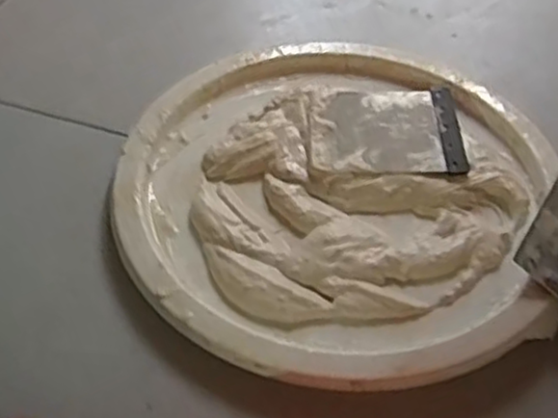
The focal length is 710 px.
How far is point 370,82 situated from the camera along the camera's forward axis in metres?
0.553

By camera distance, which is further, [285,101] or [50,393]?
[285,101]

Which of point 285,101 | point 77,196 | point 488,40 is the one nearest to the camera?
point 77,196

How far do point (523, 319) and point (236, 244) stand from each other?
174 mm

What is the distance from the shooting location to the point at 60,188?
0.486 meters

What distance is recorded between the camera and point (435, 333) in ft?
1.356

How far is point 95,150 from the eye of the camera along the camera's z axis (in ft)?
1.672

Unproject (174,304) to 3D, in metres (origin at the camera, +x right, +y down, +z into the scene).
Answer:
(-0.059, 0.055, 0.405)

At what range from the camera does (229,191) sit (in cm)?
47.9

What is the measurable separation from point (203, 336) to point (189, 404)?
0.037 meters

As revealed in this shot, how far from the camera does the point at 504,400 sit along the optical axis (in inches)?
15.72

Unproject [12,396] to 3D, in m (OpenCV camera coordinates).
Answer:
(-0.147, 0.103, 0.390)

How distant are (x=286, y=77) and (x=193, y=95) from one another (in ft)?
0.254

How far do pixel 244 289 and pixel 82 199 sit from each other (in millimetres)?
139

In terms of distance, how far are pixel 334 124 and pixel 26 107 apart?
23.3 centimetres

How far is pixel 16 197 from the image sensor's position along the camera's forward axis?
47.9cm

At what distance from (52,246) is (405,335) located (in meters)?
0.229

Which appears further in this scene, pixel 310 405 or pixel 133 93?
pixel 133 93

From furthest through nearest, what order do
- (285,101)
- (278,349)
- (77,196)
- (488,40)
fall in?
1. (488,40)
2. (285,101)
3. (77,196)
4. (278,349)

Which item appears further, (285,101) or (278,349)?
(285,101)

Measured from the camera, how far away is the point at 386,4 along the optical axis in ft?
2.110

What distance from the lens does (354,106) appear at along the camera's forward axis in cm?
51.7

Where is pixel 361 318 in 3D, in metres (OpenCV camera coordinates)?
(0.048, 0.064, 0.416)
